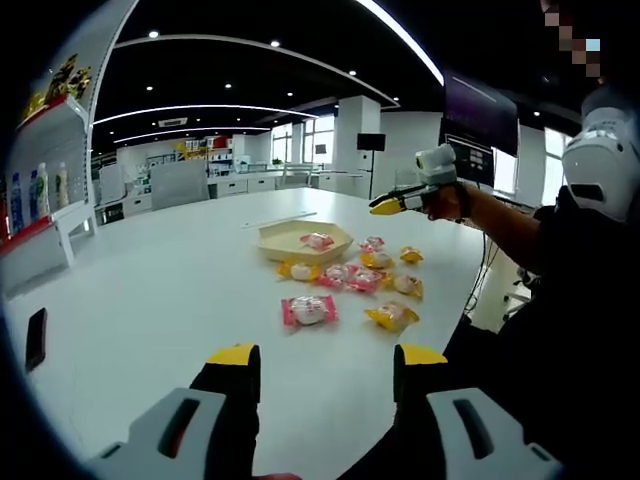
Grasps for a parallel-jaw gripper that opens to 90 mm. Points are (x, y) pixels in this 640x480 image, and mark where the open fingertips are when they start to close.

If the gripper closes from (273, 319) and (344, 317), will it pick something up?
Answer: Yes

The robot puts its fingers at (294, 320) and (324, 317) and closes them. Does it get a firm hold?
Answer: No

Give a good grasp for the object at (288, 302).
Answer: [[278, 326], [338, 307]]

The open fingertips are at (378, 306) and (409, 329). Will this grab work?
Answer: Yes

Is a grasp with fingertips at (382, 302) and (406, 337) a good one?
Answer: Yes

